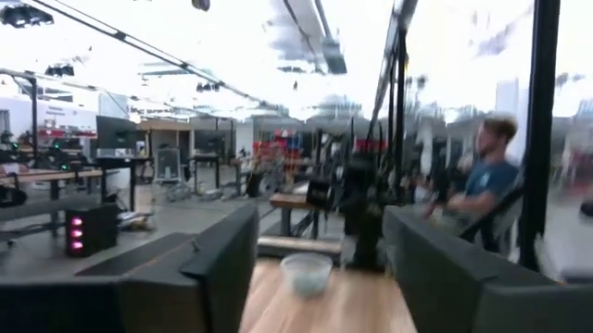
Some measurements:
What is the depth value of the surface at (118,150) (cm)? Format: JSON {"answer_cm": 416}
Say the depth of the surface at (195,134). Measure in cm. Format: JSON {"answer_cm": 527}
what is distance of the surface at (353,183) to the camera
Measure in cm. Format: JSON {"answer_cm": 62}
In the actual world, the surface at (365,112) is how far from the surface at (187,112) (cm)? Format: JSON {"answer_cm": 306}
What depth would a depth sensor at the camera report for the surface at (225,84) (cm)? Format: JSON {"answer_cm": 525}
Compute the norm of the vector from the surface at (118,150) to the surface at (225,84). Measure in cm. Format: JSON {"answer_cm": 206}
